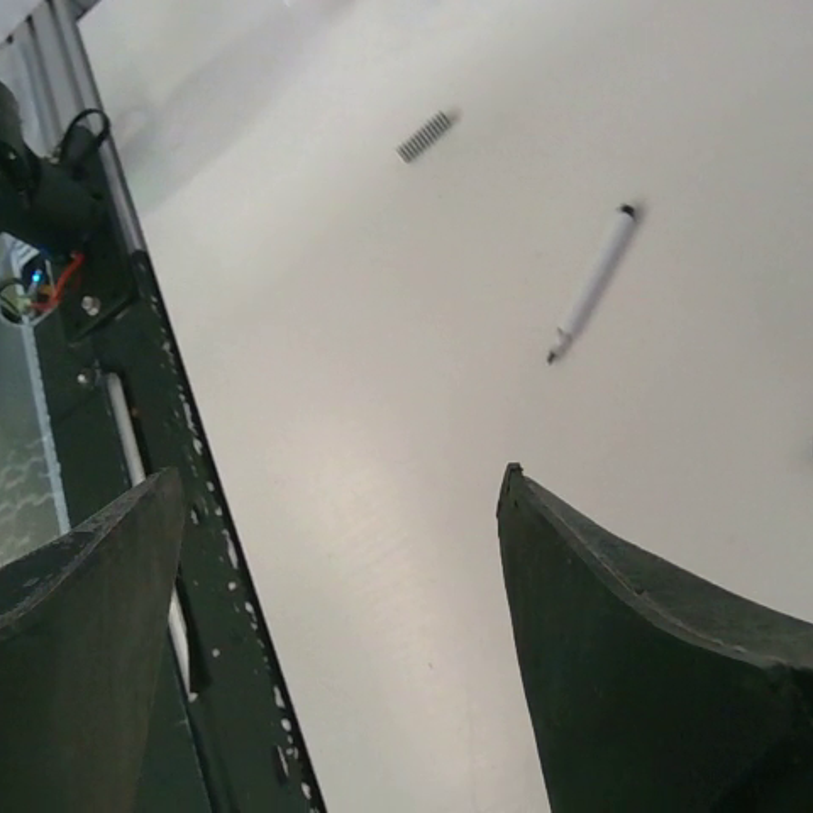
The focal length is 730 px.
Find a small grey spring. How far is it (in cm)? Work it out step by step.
Pixel: (427, 136)
Endpoints: (401, 158), (453, 111)
Size in pixels = sqrt((453 - 401)^2 + (158 - 111)^2) = 70 px
Actual size: about 4.1 cm
Depth = focal length * actual size / size in pixels = 730 * 4.1 / 70 = 42.8 cm
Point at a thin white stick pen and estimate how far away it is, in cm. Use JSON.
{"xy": [593, 285], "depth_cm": 36.6}
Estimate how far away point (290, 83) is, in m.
0.520
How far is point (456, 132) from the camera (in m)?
0.437
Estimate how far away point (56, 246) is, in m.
0.555
